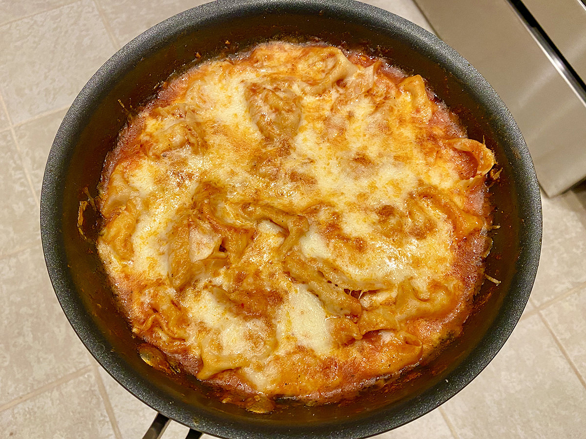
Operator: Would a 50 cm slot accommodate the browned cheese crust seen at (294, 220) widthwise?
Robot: yes
